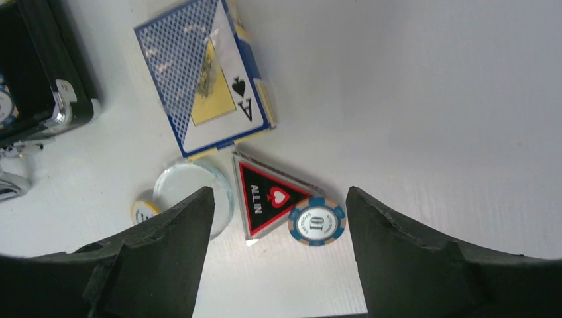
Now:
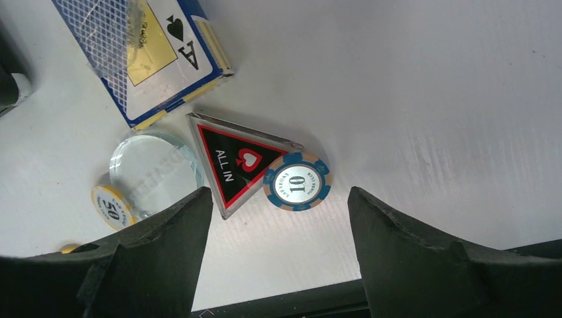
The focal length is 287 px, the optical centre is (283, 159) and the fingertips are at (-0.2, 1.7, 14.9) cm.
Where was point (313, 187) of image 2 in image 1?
[330, 227]
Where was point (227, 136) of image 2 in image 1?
[262, 175]
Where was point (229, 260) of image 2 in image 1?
[244, 282]
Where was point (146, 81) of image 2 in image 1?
[205, 123]
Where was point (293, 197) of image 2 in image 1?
[311, 234]
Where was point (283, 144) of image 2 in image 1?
[309, 187]
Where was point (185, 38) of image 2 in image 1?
[245, 95]
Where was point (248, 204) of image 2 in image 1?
[270, 234]
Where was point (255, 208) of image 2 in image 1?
[276, 239]
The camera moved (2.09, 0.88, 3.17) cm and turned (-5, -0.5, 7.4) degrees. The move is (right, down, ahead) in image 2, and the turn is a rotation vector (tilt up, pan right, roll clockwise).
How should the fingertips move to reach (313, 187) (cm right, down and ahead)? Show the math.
Match in image 1: (330, 227)
Lens distortion: small
Without the rotation = (330, 227) rotated by (5, 0.5, -7.4) degrees = (338, 195)
Shift in x = 338 - 313 = 25 px
Pixels from centre = 338 - 283 = 55 px
Depth = (focal length · move right - pixels from centre · move ahead) / shift = (287 · 2.09 - 55 · 3.17) / 25 = (599.83 - 174.35) / 25 = 425.48 / 25 = 17.0 cm
Right of the camera = (x - centre x) · depth / focal length = (313 - 283) · 17.0 / 287 = 1.8 cm
Down from the camera = (y - centre y) · depth / focal length = (187 - 159) · 17.0 / 287 = 1.7 cm
Offset = (right, down, depth) - fingertips = (1.8, 1.7, 17.0) - (-0.2, 1.7, 14.9) = (2.0, 0.0, 2.1) cm
Between the fingers? maybe
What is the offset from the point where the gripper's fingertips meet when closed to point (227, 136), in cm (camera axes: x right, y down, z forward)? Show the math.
Match in image 1: (262, 175)
Lens distortion: small
Without the rotation = (262, 175) rotated by (5, 0.5, -7.4) degrees = (265, 152)
Shift in x = 265 - 227 = 38 px
Pixels from centre = 265 - 283 = -18 px
Depth = (focal length · move right - pixels from centre · move ahead) / shift = (287 · 2.09 - (-18) · 3.17) / 38 = (599.83 - (-57.06)) / 38 = 656.89 / 38 = 17.3 cm
Right of the camera = (x - centre x) · depth / focal length = (227 - 283) · 17.3 / 287 = -3.4 cm
Down from the camera = (y - centre y) · depth / focal length = (136 - 159) · 17.3 / 287 = -1.4 cm
Offset = (right, down, depth) - fingertips = (-3.4, -1.4, 17.3) - (-0.2, 1.7, 14.9) = (-3.2, -3.1, 2.4) cm
Between the fingers? no
